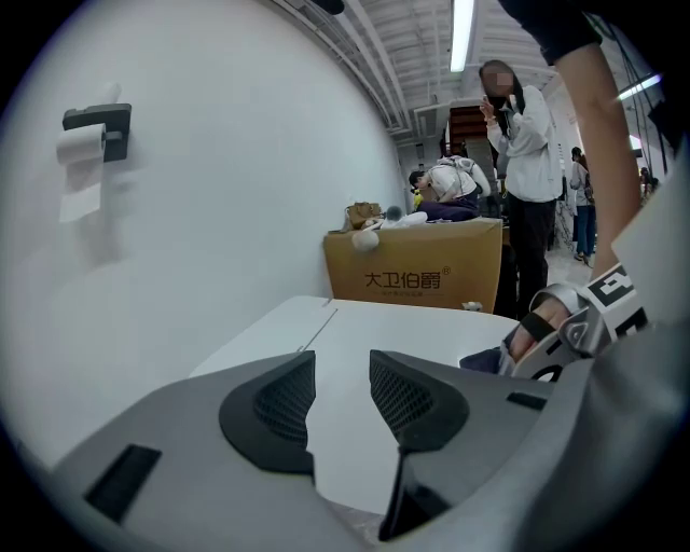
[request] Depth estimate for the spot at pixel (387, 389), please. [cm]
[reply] Roughly 7.9 centimeters.
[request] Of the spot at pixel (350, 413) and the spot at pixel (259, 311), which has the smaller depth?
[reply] The spot at pixel (350, 413), by the look of it.
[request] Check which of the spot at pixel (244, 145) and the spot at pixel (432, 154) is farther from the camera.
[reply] The farther one is the spot at pixel (432, 154).
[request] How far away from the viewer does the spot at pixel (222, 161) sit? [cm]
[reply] The spot at pixel (222, 161) sits about 37.9 centimeters away.
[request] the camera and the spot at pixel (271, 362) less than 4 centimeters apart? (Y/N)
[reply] N
